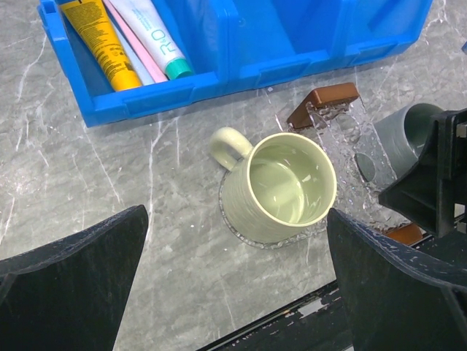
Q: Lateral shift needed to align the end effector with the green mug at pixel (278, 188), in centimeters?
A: right 4.0
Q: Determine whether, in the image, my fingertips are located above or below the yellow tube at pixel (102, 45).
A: below
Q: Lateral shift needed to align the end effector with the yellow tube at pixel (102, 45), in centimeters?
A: left 15.7
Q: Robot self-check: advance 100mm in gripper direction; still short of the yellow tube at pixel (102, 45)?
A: yes
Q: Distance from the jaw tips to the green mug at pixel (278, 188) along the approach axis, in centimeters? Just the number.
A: 14.9
